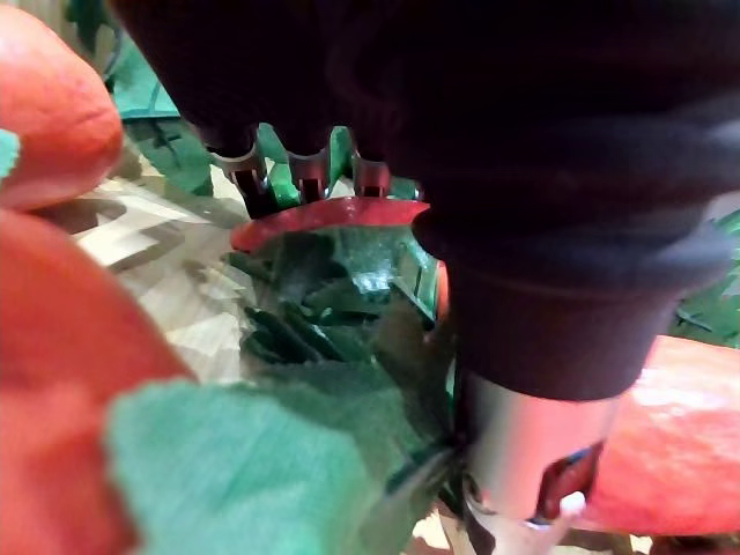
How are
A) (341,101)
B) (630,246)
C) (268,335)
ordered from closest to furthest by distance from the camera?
(630,246)
(341,101)
(268,335)

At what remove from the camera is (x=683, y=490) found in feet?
0.237

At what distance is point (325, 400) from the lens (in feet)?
0.230

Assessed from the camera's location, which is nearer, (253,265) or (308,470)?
(308,470)

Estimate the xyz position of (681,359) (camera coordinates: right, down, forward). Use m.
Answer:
(0.075, 0.017, 0.087)

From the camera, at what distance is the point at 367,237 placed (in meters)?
0.113

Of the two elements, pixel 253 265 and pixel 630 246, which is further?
pixel 253 265

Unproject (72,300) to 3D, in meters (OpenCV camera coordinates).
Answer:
(-0.055, 0.002, 0.063)

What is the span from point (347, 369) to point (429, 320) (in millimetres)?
24

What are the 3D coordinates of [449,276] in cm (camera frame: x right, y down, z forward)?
(1.2, -0.2, 6.1)

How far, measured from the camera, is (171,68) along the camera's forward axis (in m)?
0.067

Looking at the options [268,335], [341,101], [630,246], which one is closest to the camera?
[630,246]

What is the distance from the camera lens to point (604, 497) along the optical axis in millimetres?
75

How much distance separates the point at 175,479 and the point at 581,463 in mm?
67

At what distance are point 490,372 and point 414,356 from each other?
0.024m

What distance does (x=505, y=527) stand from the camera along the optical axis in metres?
0.071

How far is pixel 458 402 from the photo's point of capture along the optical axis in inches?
2.79

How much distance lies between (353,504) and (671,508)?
2.65 inches

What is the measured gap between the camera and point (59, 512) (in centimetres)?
4.2

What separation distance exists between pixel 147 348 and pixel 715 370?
0.126m

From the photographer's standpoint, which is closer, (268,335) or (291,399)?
(291,399)

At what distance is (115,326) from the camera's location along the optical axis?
65 mm

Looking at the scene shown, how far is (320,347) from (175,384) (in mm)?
40
